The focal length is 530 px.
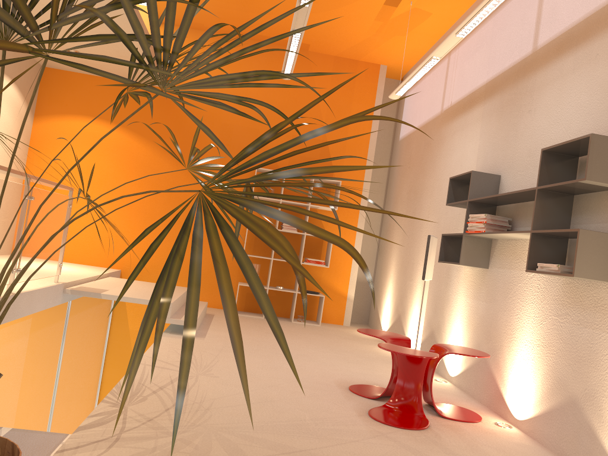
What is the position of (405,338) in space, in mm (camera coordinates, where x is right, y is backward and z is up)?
(766, -3963, -829)

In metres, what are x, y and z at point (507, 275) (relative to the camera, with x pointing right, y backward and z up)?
(1.56, -4.04, -0.37)

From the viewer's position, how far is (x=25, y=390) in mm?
4505

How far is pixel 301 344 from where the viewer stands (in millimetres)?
5545

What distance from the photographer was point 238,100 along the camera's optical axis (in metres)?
2.01

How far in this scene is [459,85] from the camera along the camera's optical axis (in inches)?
223

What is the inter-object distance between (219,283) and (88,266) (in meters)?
6.59

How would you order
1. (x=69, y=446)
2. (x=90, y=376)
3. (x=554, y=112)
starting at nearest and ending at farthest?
1. (x=69, y=446)
2. (x=554, y=112)
3. (x=90, y=376)

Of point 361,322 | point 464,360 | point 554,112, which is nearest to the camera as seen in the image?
point 554,112

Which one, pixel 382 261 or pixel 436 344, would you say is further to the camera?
pixel 382 261

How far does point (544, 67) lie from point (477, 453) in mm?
2792

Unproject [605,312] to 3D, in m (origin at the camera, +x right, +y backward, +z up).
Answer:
(1.67, -2.91, -0.46)

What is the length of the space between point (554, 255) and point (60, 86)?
6.62 m

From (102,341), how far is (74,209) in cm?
182

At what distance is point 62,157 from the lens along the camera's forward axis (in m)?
7.20

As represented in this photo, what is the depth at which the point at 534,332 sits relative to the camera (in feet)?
11.7

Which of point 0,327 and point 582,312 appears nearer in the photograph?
point 582,312

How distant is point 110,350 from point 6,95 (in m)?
3.51

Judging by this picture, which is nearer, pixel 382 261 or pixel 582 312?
pixel 582 312

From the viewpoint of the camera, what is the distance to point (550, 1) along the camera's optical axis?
4.01m

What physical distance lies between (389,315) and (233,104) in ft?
11.9

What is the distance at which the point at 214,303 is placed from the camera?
7.38 metres

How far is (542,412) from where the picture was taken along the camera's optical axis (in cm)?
333
